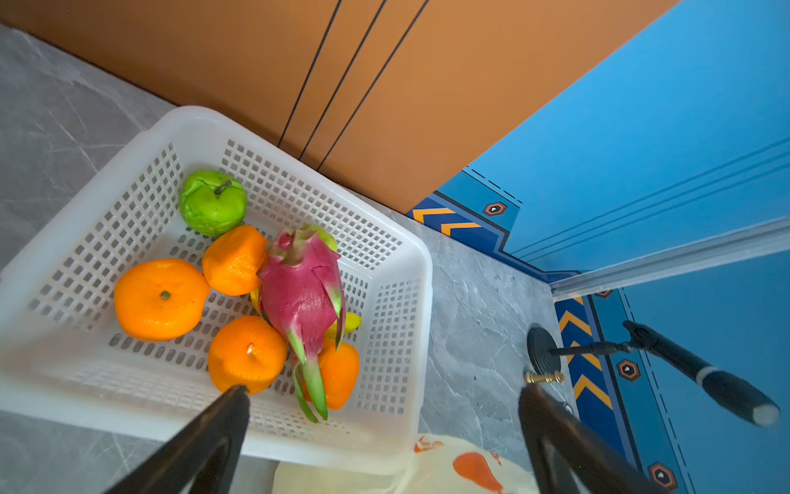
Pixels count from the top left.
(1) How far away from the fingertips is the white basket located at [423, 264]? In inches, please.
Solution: Approximately 12.3 inches
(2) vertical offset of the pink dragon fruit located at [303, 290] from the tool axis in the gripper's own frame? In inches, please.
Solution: 2.9 inches down
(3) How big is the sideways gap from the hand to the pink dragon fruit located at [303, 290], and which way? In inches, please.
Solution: 3.2 inches left
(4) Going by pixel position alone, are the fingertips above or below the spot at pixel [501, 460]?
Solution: Above
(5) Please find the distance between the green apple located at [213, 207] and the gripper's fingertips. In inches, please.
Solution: Approximately 11.4 inches
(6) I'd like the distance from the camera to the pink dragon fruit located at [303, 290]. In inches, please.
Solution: Approximately 10.6 inches
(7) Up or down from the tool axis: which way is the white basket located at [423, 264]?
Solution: Down
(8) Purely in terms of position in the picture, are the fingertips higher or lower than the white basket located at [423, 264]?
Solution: Lower
